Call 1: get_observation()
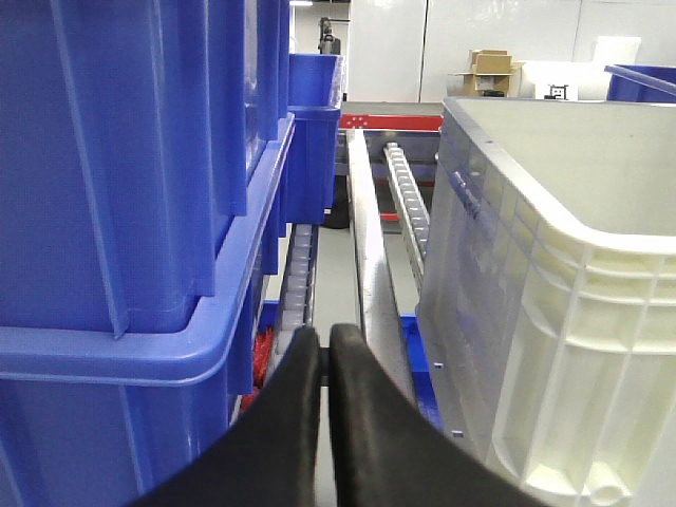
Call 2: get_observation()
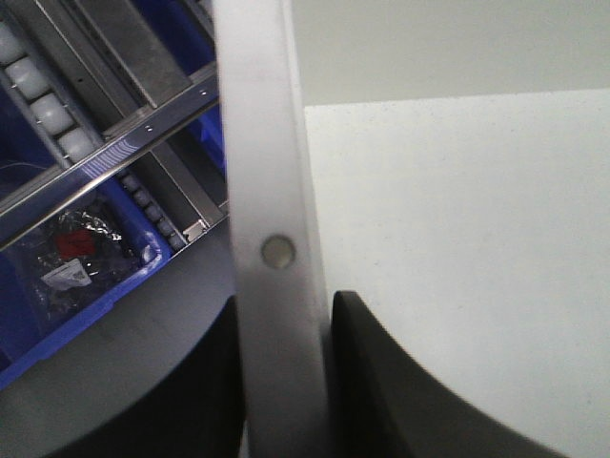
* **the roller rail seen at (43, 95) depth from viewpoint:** 40.3 cm
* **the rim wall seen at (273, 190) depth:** 9.1 cm
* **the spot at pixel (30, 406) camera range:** 105.5 cm
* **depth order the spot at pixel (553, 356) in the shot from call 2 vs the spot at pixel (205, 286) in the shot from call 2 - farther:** the spot at pixel (205, 286) in the shot from call 2
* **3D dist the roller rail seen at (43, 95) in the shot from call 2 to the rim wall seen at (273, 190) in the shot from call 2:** 38.5 cm
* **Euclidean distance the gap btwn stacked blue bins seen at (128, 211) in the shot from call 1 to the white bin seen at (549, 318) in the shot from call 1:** 19.0 cm
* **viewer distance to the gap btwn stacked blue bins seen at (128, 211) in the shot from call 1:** 21.3 cm
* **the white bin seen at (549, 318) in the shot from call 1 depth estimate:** 24.1 cm
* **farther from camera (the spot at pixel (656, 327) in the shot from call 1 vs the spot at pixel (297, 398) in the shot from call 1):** the spot at pixel (656, 327) in the shot from call 1
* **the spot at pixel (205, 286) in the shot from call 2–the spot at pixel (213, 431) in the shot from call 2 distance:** 108.9 cm
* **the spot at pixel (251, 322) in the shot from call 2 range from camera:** 8.6 cm
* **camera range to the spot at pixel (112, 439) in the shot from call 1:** 25.0 cm
